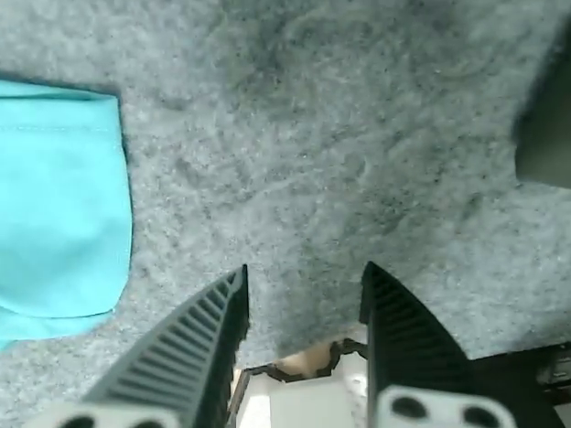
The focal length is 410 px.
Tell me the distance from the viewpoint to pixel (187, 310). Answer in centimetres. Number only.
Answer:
10.5
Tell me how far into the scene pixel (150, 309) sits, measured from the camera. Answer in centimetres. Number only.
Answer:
20.5
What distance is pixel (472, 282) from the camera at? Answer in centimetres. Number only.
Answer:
21.6
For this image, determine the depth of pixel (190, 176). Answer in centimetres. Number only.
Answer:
16.6
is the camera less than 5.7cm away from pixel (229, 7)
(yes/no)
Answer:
no
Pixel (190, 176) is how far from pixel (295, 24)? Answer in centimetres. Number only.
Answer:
6.9
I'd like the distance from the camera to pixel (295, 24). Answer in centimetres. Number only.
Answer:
13.7
